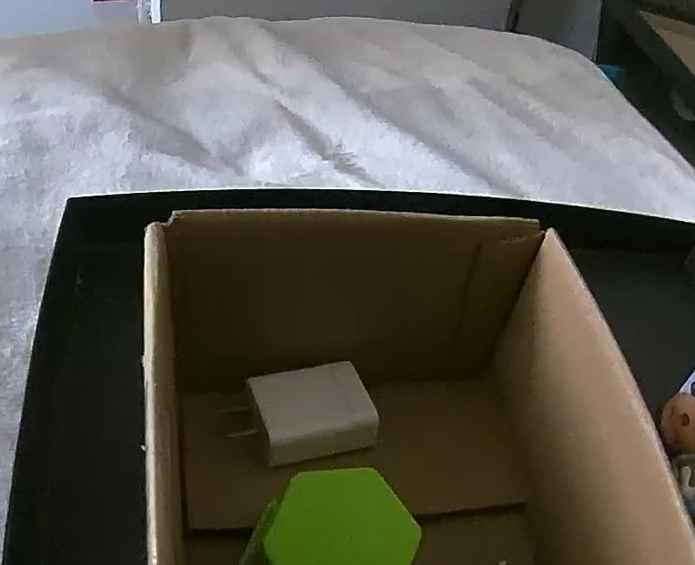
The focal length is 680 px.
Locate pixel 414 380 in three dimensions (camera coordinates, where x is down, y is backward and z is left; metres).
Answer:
(0.045, -0.316, -0.032)

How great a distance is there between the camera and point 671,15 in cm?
81.9

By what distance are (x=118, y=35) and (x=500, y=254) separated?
21.10 inches

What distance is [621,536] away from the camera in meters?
0.209

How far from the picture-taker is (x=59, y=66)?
581mm

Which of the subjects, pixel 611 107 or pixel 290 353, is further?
pixel 611 107

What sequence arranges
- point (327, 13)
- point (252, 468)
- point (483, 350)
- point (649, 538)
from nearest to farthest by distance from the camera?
point (649, 538) < point (252, 468) < point (483, 350) < point (327, 13)

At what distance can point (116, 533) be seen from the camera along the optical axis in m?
0.239

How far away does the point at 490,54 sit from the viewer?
2.268 ft

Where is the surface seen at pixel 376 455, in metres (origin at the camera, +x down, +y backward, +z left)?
(0.073, -0.282, -0.013)

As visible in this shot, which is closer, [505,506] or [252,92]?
[505,506]

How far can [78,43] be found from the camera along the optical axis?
62.4 cm

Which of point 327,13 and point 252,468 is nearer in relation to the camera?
point 252,468

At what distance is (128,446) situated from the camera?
0.270 metres

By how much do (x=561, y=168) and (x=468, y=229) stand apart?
0.313 metres

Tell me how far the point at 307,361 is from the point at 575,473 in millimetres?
124

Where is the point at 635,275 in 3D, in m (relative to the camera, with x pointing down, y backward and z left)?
(-0.012, -0.431, -0.197)

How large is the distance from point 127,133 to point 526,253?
33.5cm

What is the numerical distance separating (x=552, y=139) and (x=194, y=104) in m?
0.309

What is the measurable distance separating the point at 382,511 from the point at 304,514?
26mm

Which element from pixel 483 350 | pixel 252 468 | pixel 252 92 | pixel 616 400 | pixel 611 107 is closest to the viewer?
pixel 616 400

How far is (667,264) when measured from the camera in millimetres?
449

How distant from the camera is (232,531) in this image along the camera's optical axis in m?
0.245
